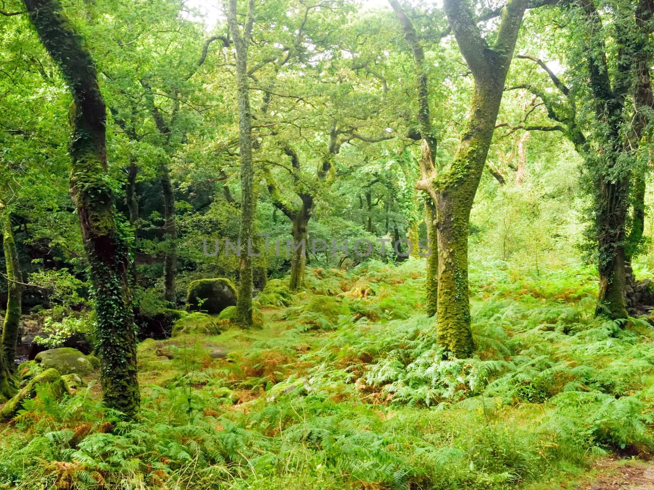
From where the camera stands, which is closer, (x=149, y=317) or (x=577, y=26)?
(x=577, y=26)

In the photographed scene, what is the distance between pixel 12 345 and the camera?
10249 millimetres

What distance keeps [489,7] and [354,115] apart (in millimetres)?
5377

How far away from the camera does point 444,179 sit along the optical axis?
8.20m

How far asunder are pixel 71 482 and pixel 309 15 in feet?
54.4

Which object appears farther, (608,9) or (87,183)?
(608,9)

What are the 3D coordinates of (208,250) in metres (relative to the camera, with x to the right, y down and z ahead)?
(-4.33, 0.19, 17.42)

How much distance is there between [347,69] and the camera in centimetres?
1666

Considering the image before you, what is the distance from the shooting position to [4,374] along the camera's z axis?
9.21 meters

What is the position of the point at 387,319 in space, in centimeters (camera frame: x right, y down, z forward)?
(161, 201, 1291)

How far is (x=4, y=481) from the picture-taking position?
159 inches

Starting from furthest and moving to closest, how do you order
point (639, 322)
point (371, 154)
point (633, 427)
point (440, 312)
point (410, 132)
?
point (371, 154) → point (410, 132) → point (639, 322) → point (440, 312) → point (633, 427)

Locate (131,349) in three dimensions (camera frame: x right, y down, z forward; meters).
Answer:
(-2.39, 1.27, 5.81)

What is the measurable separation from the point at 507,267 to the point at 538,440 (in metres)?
13.9

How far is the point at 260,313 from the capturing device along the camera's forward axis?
15.0 meters

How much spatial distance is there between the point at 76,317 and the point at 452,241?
337 inches

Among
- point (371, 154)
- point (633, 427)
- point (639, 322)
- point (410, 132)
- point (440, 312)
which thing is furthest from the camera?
point (371, 154)

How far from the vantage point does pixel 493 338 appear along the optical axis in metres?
8.37

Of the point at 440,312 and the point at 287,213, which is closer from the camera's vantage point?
the point at 440,312

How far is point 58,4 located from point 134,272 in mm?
9975

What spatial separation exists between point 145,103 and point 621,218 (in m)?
13.1

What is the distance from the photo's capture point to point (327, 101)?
49.6 feet

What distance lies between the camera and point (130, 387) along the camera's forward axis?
5.71 metres
